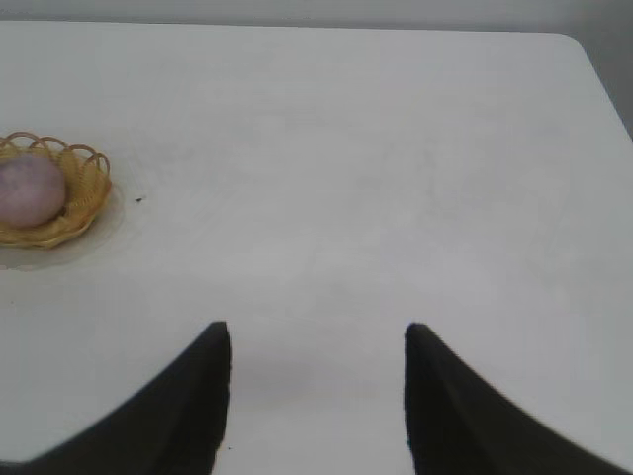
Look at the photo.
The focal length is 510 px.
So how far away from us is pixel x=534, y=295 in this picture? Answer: ~39 cm
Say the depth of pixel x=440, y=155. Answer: ~50 cm
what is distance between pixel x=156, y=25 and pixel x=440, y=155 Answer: ~43 cm
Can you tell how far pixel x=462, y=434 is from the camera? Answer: ~8 cm
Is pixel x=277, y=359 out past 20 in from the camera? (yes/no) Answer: no
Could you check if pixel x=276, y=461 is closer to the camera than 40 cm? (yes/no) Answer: yes
